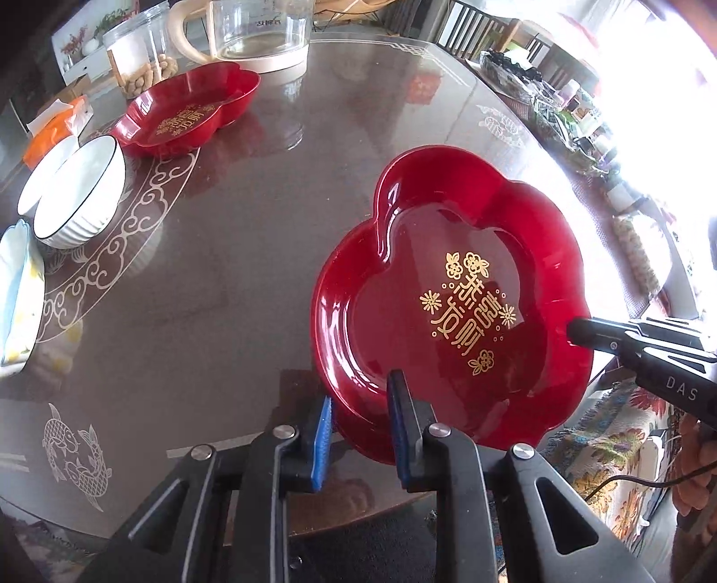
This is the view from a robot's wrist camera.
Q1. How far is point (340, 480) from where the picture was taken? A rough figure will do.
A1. The distance from the camera to point (340, 480) is 0.15m.

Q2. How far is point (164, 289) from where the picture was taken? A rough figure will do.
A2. The distance from the camera to point (164, 289) is 0.17m.

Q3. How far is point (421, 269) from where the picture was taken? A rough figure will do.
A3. The distance from the camera to point (421, 269) is 0.15m.

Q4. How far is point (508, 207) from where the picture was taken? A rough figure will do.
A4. The distance from the camera to point (508, 207) is 0.16m.

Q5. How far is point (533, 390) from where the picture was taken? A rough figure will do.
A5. The distance from the camera to point (533, 390) is 0.15m.

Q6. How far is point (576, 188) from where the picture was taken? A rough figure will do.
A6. The distance from the camera to point (576, 188) is 0.42m.

